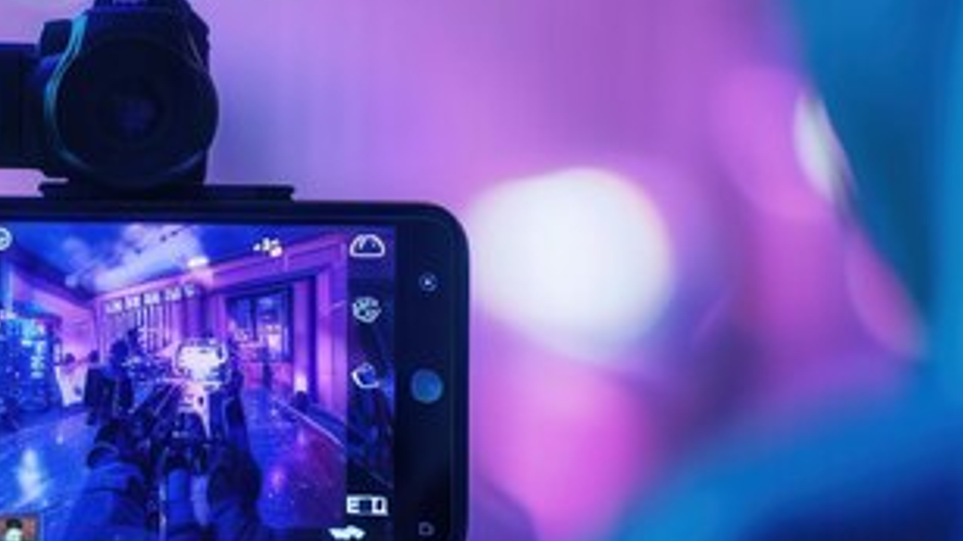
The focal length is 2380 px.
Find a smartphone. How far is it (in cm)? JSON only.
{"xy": [107, 389], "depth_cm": 51.3}
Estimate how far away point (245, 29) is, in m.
0.571
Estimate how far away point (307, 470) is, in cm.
51.4
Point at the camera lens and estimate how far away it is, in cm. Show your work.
Pixel: (132, 111)
Edge pixels: (48, 104), (217, 117)
Span in the image = √((217 − 48)² + (117 − 104)²) = 169 px
Physical span ≈ 3.6 cm
Distance from the camera = focal length × physical span / span in the image = 2380 × 3.6 / 169 = 50.7 cm
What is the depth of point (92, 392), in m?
0.514
